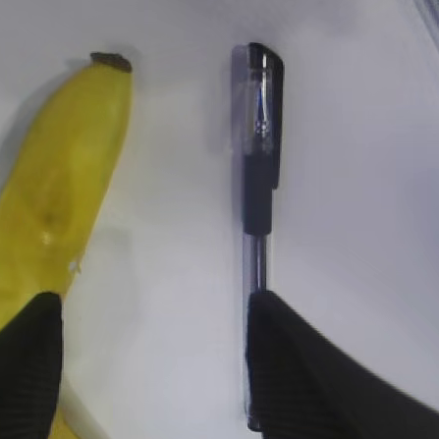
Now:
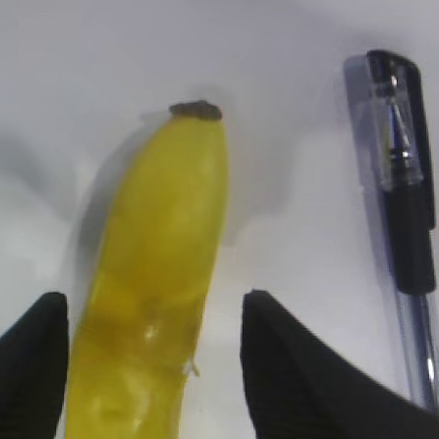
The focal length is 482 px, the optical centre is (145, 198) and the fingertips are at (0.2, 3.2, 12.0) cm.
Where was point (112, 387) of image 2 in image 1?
[7, 273]
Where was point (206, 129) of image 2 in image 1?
[117, 77]
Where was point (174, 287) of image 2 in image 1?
[72, 198]
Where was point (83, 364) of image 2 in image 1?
out of view
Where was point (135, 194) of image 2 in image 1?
[51, 119]
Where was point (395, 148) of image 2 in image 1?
[257, 122]
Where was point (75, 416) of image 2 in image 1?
out of view
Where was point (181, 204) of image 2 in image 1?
[87, 132]
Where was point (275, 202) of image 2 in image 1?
[164, 150]
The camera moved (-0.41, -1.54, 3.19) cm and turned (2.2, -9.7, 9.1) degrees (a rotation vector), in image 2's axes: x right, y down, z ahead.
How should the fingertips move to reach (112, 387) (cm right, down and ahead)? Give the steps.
In image 1: (7, 273)
Lens distortion: small
With the camera's turn undone = (7, 273) rotated by (-2.2, 9.7, -9.1) degrees = (106, 304)
Disparity in y = 304 − 387 = -83 px
Pixels from centre = 304 − 198 = 106 px
Depth = (focal length × move down − pixels from centre × move ahead) ÷ disparity = (482 × (-1.54) − 106 × 3.19) ÷ (-83) = (-742.28 − 338.14) ÷ (-83) = -1080.42 ÷ (-83) = 13.0 cm
Right of the camera = (x − centre x) × depth ÷ focal length = (112 − 145) × 13.0 ÷ 482 = -0.9 cm
Down from the camera = (y − centre y) × depth ÷ focal length = (387 − 198) × 13.0 ÷ 482 = 5.1 cm
Offset = (right, down, depth) − fingertips = (-0.9, 5.1, 13.0) − (0.2, 3.2, 12.0) = (-1.1, 1.9, 1.0) cm
If I closed now, would that point be between the fingertips? no
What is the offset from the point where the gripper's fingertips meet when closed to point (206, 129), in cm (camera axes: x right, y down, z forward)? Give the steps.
In image 1: (117, 77)
Lens distortion: small
With the camera's turn undone = (117, 77) rotated by (-2.2, 9.7, -9.1) degrees = (181, 96)
Disparity in y = 96 − 129 = -33 px
Pixels from centre = 96 − 198 = -102 px
Depth = (focal length × move down − pixels from centre × move ahead) ÷ disparity = (482 × (-1.54) − (-102) × 3.19) ÷ (-33) = (-742.28 − (-325.38)) ÷ (-33) = -416.9 ÷ (-33) = 12.6 cm
Right of the camera = (x − centre x) × depth ÷ focal length = (206 − 145) × 12.6 ÷ 482 = 1.6 cm
Down from the camera = (y − centre y) × depth ÷ focal length = (129 − 198) × 12.6 ÷ 482 = -1.8 cm
Offset = (right, down, depth) − fingertips = (1.6, -1.8, 12.6) − (0.2, 3.2, 12.0) = (1.4, -5.0, 0.6) cm
If I closed now, would that point be between the fingertips? no
